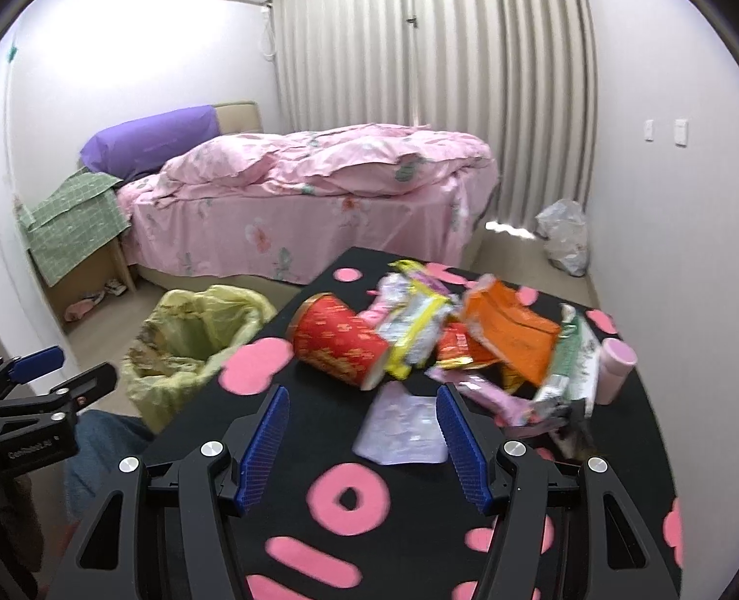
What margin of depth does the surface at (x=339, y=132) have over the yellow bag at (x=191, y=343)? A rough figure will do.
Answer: Depth difference is 644 mm.
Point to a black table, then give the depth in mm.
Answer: (x=410, y=533), 165 mm
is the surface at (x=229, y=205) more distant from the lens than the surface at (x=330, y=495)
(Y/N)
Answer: Y.
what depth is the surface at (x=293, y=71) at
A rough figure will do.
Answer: 2191 mm.
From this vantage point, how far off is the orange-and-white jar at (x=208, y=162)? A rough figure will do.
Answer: I don't see any orange-and-white jar in this image.
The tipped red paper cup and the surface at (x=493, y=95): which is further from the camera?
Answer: It would be the surface at (x=493, y=95).
